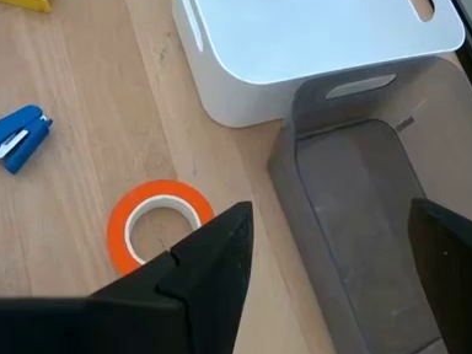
What is the two-direction offset between the gripper axis and the white bin at pixel 302,9? Reply in plain English.

The gripper is lined up with the white bin at pixel 302,9 once it moves 1 mm to the left and 47 mm up.

quick check: the brown bin at pixel 364,207 left or right of the tool tip
Reply in plain English.

Compared with the jaws, the brown bin at pixel 364,207 is off to the right.

How far forward along the approach axis does the white bin at pixel 302,9 sit relative to the gripper's fingertips? Reply in plain English.

Along the gripper's pointing direction, the white bin at pixel 302,9 lies ahead of the fingertips by 280 mm.

